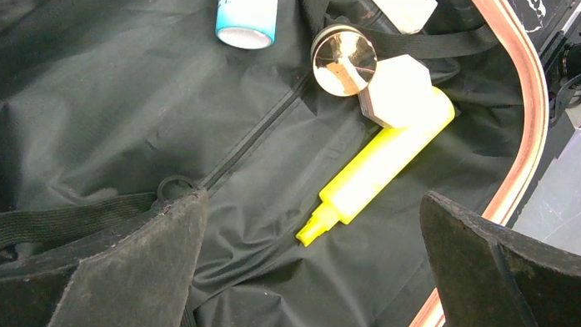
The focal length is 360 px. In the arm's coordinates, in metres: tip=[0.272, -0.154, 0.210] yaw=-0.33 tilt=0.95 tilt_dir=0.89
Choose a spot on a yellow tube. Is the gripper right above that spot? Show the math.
Yellow tube: at (396, 144)
Where the gripper would land: (221, 173)
Error right in the image ≈ 0.166 m
Error up in the image ≈ 0.027 m
Image right, in the arm's axes = (cos(yaw), sin(yaw)) = (cos(-0.33), sin(-0.33)) = (0.946, -0.324)
Image up, in the arm's axes = (-sin(yaw), cos(yaw)) = (0.324, 0.946)
Move = error right * image right + error up * image up = 0.166 * (0.946, -0.324) + 0.027 * (0.324, 0.946) = (0.166, -0.028) m
Goal = tip + move = (0.272, -0.154) + (0.166, -0.028) = (0.438, -0.182) m
Length of the move = sqrt(0.166^2 + (-0.028)^2) = 0.168 m
Lined up (within 0.02 m)? 0.168 >= 0.02, so no
